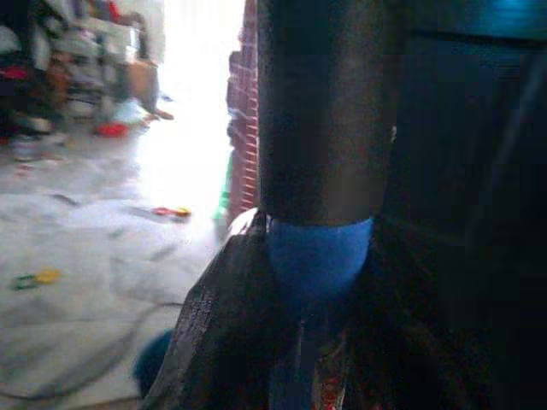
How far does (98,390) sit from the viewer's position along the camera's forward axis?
914 millimetres

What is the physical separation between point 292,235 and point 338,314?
0.020 meters

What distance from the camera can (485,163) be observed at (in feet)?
1.989

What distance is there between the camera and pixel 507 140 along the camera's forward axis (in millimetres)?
583

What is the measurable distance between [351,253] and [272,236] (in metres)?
0.015

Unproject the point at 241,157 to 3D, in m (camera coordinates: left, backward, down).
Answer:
(0.077, -0.823, -0.101)

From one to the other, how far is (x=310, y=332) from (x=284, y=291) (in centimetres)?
1.1

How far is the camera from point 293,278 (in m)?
0.066

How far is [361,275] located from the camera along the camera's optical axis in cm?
6.8

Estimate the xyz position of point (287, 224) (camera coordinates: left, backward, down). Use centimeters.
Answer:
(-0.2, -6.2, 0.4)

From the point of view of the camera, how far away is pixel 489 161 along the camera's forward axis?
602 millimetres

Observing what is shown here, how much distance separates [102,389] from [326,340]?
3.518ft

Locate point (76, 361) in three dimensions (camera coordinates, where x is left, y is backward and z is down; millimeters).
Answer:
(557, -978, 455)

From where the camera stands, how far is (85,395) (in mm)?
897

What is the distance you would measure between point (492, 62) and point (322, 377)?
2.148 feet

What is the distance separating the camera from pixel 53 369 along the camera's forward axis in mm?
952

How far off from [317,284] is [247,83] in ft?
2.507

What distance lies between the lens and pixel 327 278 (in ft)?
0.213
